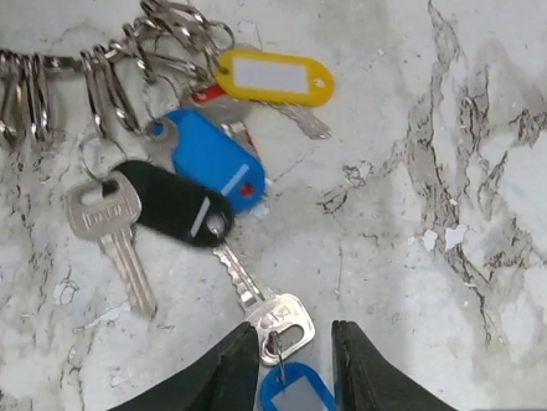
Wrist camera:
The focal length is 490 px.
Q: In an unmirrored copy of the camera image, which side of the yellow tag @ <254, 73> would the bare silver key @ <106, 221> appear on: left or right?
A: Left.
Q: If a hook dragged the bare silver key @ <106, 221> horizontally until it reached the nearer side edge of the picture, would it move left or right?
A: Left.
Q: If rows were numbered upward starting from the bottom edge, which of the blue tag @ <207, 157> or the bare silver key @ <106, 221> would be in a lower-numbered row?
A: The bare silver key.
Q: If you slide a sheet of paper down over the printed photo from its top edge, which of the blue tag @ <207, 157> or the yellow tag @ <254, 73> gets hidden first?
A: The yellow tag.
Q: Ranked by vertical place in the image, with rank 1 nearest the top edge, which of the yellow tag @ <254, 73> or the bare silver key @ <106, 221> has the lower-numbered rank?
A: The yellow tag.
